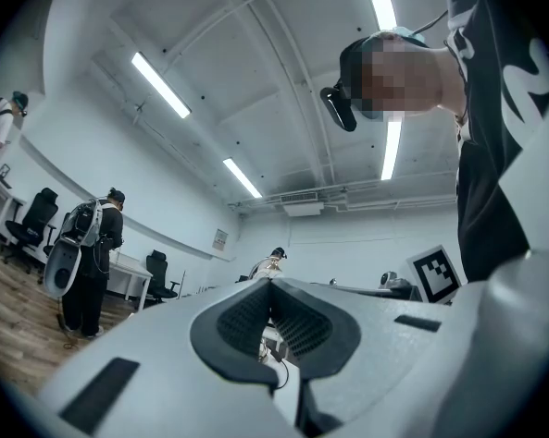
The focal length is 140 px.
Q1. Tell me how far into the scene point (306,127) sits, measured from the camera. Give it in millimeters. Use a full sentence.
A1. The estimated depth of point (306,127) from the camera is 1968 millimeters.

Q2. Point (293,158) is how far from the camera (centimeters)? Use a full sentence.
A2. Relative to the camera, point (293,158) sits at a depth of 272.7 centimeters.

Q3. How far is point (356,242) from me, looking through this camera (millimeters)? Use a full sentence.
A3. Point (356,242) is at a depth of 2912 millimeters.

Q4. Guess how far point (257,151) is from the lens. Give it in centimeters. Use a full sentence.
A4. From where the picture was taken, point (257,151) is about 262.1 centimeters away.

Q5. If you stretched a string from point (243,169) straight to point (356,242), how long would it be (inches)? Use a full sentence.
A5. The vector from point (243,169) to point (356,242) has a length of 122.8 inches.

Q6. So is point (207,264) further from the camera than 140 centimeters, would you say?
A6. Yes.

